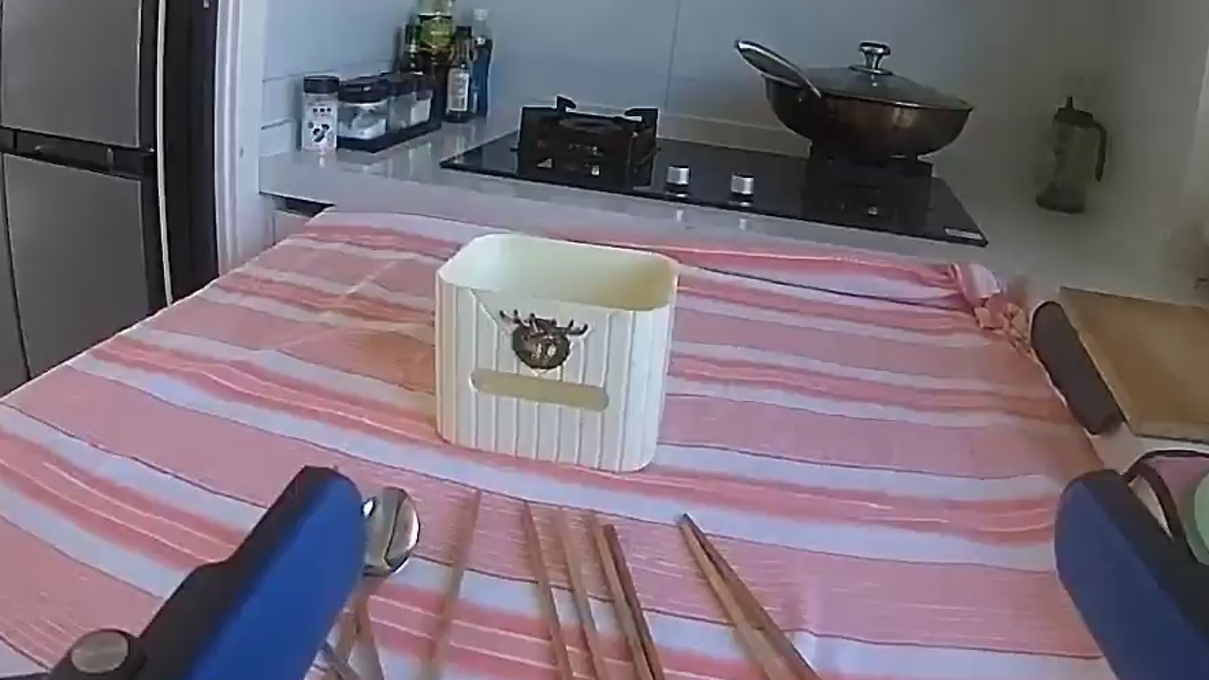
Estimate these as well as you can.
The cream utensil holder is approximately 6.3 inches in width.
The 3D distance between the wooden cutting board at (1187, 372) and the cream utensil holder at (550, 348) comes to 21.0 inches.
